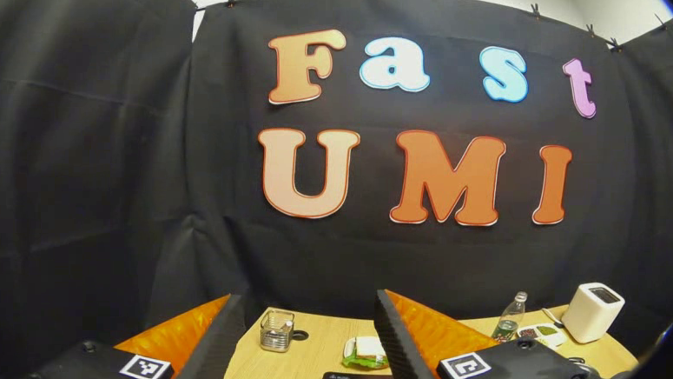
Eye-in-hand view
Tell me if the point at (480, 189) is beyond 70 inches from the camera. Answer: no
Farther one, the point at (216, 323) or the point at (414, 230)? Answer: the point at (414, 230)
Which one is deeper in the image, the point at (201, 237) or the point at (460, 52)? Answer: the point at (201, 237)
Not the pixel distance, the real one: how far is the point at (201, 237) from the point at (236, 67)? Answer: approximately 27.2 inches
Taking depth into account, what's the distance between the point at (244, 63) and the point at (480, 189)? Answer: approximately 35.8 inches
